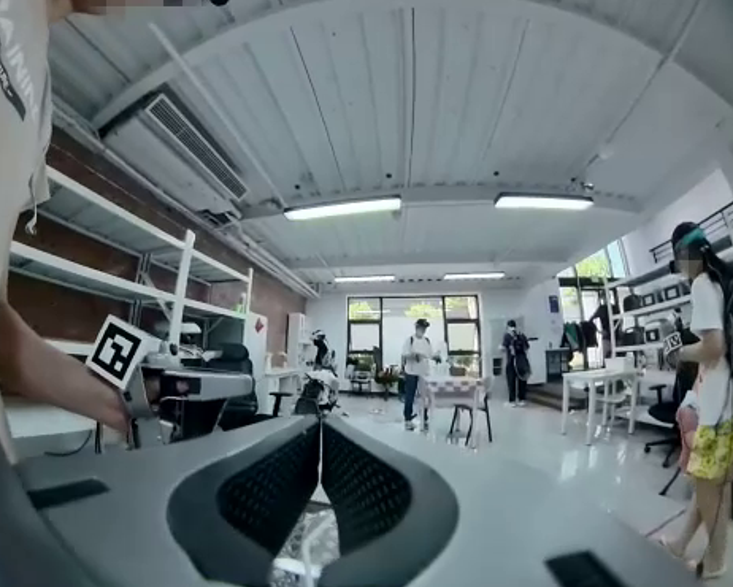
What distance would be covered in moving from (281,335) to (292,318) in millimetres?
442

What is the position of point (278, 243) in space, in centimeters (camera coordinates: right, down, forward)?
(-152.4, -89.1, 397.0)

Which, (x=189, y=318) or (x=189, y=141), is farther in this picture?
(x=189, y=318)

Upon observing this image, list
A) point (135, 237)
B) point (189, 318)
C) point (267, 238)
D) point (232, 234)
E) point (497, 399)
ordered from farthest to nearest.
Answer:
point (497, 399) > point (267, 238) > point (232, 234) > point (189, 318) > point (135, 237)

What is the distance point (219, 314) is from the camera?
7.074 feet

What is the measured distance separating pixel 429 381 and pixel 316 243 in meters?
2.830

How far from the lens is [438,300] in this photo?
16.953 feet

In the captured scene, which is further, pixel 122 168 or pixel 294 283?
pixel 294 283

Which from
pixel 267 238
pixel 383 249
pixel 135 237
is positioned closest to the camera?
pixel 135 237

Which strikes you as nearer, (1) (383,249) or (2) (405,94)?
(2) (405,94)

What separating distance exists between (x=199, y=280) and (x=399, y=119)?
8.852 feet

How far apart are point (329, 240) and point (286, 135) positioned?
2.141 m

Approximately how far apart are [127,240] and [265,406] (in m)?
2.570

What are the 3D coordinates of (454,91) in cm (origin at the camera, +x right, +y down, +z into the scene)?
(71.2, -151.2, 149.9)

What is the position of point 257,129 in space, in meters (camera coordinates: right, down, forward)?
(-0.898, -1.455, 1.730)

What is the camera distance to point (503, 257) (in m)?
4.313

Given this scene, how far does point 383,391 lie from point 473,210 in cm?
394.1

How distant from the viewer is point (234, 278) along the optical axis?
7.863 ft

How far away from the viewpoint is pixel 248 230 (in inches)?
136.26

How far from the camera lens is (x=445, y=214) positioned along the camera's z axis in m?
3.201

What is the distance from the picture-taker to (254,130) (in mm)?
1740

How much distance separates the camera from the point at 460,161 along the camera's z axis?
224.3 centimetres

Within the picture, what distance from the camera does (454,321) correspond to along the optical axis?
17.066 feet
